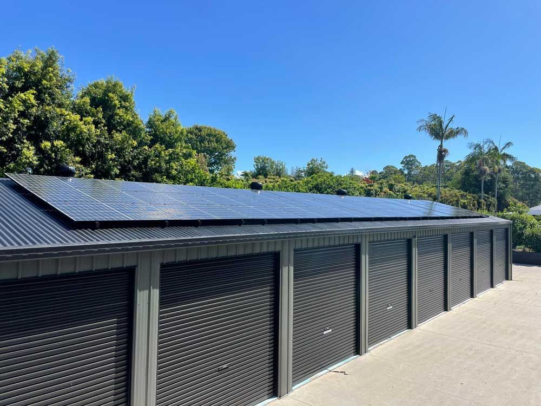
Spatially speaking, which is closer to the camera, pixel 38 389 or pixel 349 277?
pixel 38 389

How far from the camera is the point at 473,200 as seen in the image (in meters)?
48.0

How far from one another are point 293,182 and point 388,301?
3623cm

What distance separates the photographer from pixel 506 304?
1417cm

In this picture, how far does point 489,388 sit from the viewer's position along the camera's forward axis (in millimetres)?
7094

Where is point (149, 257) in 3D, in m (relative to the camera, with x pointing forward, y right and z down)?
(4.87, -1.71, 0.78)

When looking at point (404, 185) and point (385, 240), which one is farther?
point (404, 185)

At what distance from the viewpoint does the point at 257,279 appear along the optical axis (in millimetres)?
6531

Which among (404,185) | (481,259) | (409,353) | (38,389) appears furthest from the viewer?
(404,185)

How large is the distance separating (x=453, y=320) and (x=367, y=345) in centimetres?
483

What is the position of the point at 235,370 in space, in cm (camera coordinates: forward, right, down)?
(609, -62, 295)

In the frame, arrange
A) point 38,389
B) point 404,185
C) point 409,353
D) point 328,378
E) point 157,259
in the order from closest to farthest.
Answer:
1. point 38,389
2. point 157,259
3. point 328,378
4. point 409,353
5. point 404,185

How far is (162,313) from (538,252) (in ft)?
92.8

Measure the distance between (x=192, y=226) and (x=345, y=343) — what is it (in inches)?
201

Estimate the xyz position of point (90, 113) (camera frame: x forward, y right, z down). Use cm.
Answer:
(2030, -1060, -527)

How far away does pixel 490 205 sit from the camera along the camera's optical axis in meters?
51.7

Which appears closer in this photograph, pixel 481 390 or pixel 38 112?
pixel 481 390

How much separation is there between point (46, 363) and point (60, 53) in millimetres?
20053

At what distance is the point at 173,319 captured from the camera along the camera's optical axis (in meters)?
5.22

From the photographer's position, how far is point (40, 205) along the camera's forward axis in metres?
5.56

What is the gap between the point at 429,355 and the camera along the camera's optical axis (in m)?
8.84

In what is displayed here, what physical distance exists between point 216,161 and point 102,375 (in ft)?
233

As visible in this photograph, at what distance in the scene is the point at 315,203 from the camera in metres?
11.5
